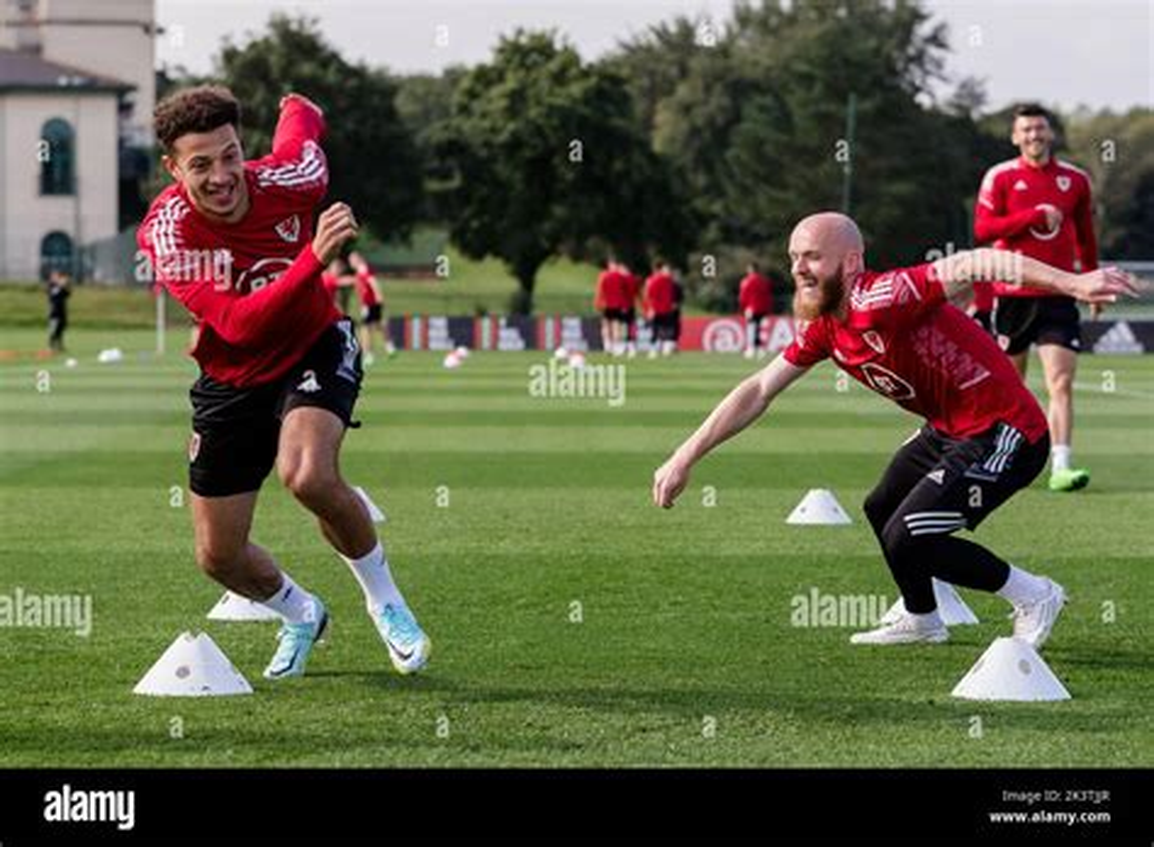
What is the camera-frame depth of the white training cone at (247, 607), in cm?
1093.0
